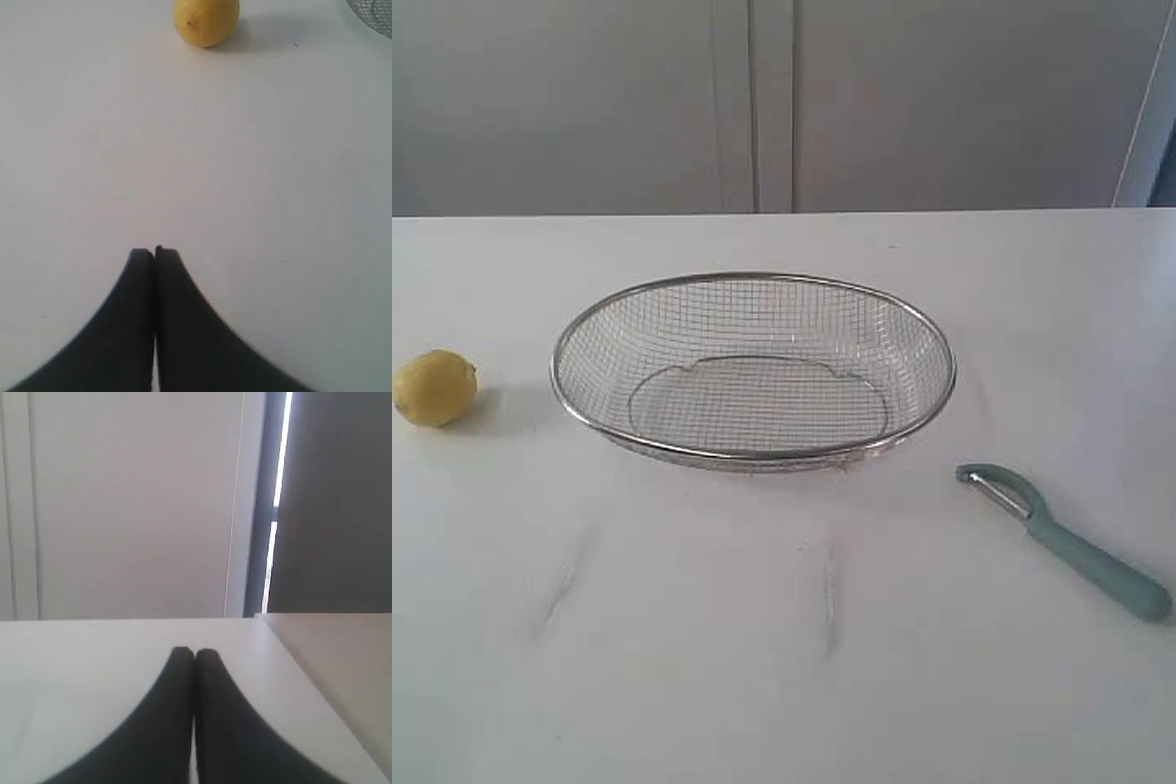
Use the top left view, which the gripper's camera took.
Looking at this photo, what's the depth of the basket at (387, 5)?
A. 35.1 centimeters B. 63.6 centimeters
A

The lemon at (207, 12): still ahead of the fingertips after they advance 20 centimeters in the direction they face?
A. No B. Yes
B

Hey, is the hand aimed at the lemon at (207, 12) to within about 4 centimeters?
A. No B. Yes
A

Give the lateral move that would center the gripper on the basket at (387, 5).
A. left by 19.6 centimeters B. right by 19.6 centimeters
B

